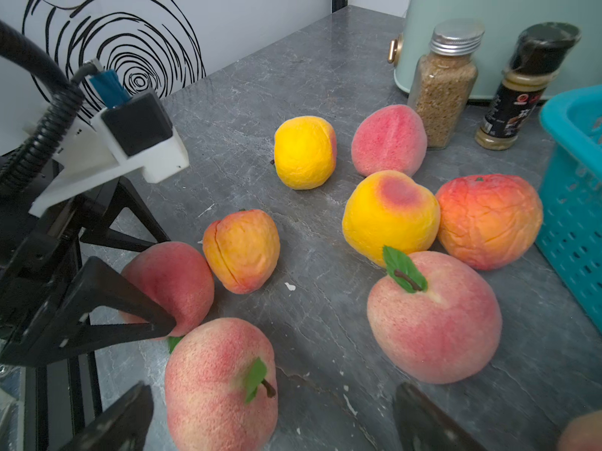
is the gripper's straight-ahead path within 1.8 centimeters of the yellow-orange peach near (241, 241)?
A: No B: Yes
A
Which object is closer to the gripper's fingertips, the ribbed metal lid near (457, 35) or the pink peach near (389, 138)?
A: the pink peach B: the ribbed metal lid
A
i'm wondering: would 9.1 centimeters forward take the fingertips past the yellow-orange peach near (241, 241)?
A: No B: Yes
A
